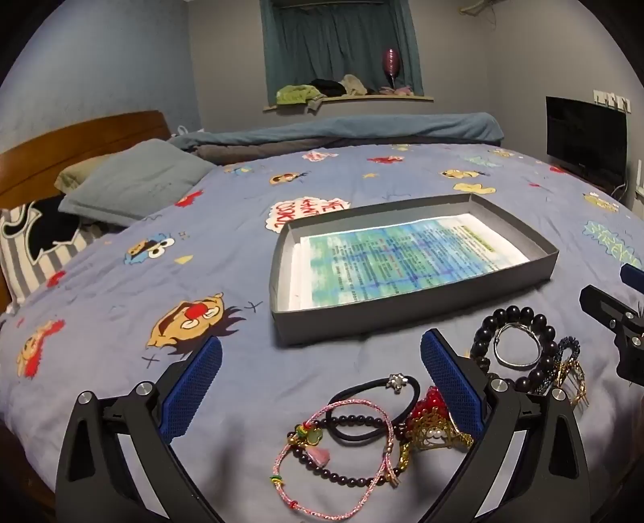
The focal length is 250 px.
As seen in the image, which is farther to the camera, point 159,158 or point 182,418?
point 159,158

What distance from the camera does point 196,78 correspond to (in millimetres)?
1656

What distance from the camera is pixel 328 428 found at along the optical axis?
0.432ft

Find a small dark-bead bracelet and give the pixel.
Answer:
[354,423]

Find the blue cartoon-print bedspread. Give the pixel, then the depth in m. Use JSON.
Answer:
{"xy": [121, 250], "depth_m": 0.415}

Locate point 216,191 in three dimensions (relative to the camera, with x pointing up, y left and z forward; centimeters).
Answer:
(22.2, 31.4, 66.8)

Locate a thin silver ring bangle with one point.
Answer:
(517, 344)

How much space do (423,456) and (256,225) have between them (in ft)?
1.32

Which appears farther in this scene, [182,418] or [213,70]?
[213,70]

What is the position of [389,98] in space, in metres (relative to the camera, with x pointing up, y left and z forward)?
(1.571, -0.633, 1.877)

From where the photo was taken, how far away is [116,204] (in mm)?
532

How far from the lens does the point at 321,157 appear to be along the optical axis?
89.5cm

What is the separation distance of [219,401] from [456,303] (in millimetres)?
199

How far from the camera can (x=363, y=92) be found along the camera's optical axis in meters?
1.95

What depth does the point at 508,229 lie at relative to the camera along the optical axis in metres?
0.26

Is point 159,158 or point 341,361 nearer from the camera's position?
point 341,361

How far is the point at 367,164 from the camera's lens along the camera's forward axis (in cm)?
73.0

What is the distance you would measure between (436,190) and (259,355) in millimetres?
455

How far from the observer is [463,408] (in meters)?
0.06

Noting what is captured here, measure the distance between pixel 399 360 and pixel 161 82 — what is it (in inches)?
87.14
